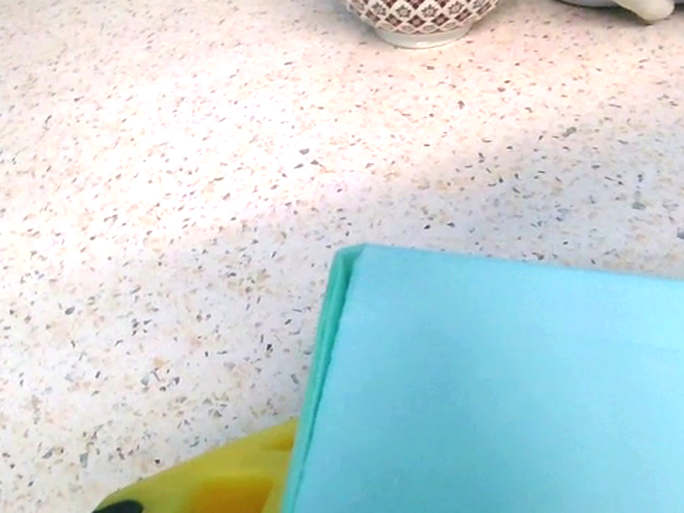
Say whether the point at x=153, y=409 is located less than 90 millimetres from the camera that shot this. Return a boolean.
False
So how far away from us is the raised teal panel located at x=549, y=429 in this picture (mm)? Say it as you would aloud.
Fifty-two millimetres
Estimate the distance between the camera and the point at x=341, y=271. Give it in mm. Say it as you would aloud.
Sixty-five millimetres
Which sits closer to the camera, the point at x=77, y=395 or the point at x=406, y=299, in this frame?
The point at x=406, y=299
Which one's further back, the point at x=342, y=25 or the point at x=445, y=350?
The point at x=342, y=25
